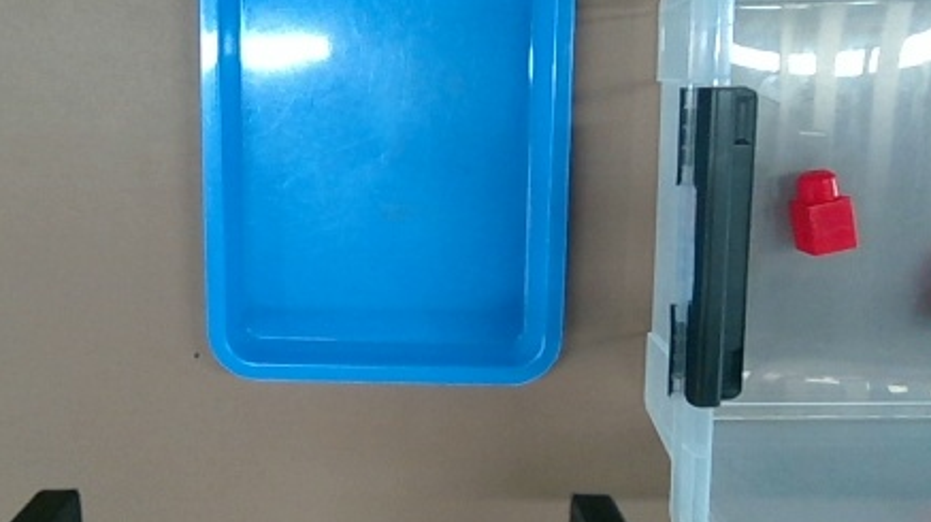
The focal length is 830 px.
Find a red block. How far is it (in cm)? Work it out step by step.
Position in the image: (823, 216)
Edge pixels: (815, 172), (828, 252)
Span in pixels = √((828 − 815)² + (252 − 172)²) = 81 px
Physical span ≈ 5.8 cm
Distance = focal length × physical span / span in pixels = 830 × 5.8 / 81 = 59.4 cm
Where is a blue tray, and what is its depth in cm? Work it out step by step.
Position in the image: (386, 62)
Edge pixels: (203, 152), (567, 152)
Span in pixels = 567 − 203 = 364 px
Physical span ≈ 26.7 cm
Distance = focal length × physical span / span in pixels = 830 × 26.7 / 364 = 60.9 cm
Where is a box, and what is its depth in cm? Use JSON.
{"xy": [842, 429], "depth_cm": 63.3}
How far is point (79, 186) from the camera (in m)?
0.641
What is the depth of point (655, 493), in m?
0.656
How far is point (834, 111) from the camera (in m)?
0.604
